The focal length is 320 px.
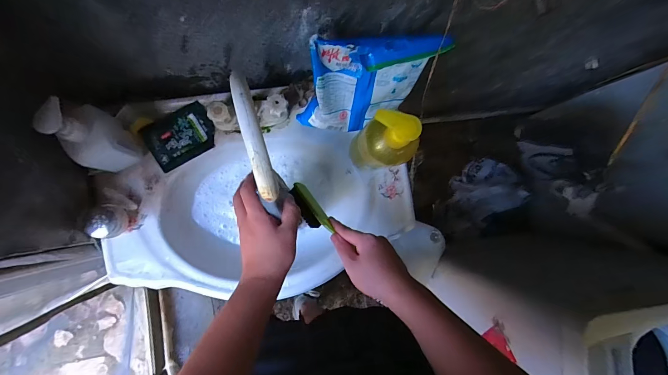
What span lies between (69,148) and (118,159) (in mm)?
65

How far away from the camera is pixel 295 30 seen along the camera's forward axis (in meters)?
0.477

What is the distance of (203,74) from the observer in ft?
1.828

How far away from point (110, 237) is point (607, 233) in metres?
1.468

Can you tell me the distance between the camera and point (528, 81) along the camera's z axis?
914mm

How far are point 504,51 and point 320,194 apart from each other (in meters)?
0.510

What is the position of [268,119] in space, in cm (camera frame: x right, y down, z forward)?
(-12.5, -13.0, 61.9)

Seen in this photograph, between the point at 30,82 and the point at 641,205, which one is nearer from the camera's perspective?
the point at 30,82

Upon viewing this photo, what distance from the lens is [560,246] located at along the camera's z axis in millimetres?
1299

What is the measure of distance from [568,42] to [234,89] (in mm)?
741

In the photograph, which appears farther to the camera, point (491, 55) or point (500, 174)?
point (500, 174)

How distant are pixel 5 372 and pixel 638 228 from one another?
7.361ft

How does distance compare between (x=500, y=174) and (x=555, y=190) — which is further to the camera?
(x=500, y=174)

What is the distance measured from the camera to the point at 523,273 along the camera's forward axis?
1.440 metres

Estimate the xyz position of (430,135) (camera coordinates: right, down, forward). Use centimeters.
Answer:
(39.0, -20.9, 129.7)

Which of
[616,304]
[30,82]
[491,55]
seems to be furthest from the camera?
[616,304]

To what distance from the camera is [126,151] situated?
1.707ft

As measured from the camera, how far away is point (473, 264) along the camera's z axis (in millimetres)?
1554

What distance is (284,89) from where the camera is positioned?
61.6 centimetres

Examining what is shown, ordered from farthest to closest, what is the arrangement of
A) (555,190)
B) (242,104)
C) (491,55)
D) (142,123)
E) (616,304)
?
1. (616,304)
2. (555,190)
3. (491,55)
4. (142,123)
5. (242,104)

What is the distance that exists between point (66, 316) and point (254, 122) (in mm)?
1373

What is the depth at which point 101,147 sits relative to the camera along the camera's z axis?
1.563 feet

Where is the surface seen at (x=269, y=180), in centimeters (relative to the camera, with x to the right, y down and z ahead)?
(-8.0, -0.9, 40.3)
